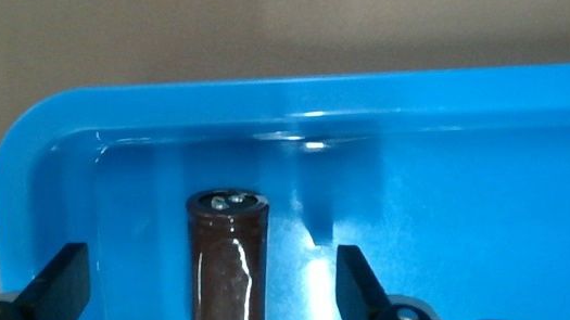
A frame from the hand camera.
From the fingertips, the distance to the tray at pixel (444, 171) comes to 9.8 cm.
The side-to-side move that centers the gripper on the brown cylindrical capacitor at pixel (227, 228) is 0.6 cm to the right.
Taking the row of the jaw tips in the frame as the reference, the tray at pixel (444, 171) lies above it.
